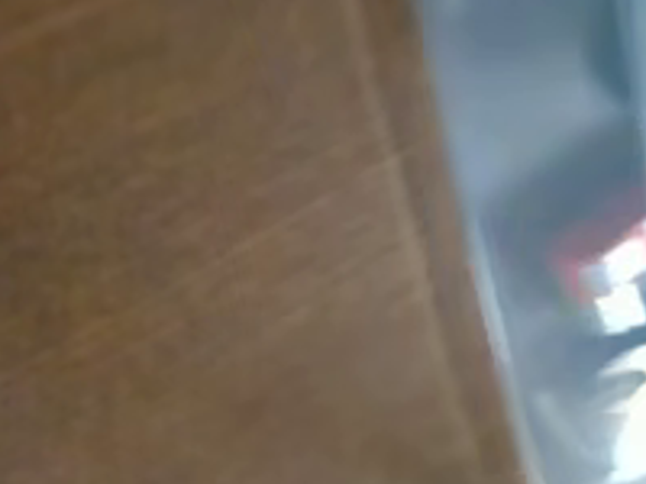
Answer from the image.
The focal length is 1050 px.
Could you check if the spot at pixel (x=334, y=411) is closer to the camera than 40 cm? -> yes
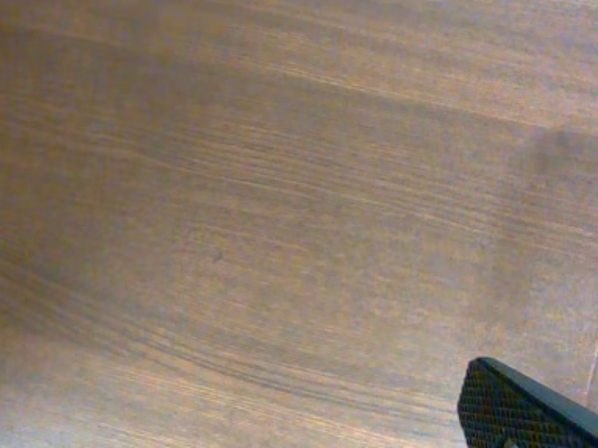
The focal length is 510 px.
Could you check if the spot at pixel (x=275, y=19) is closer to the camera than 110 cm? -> yes
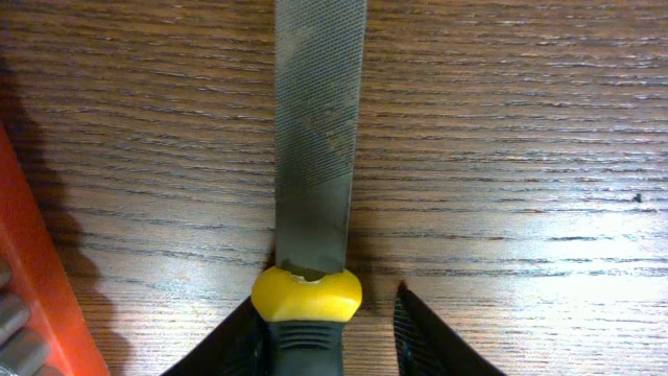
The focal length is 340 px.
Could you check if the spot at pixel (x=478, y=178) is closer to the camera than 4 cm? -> no
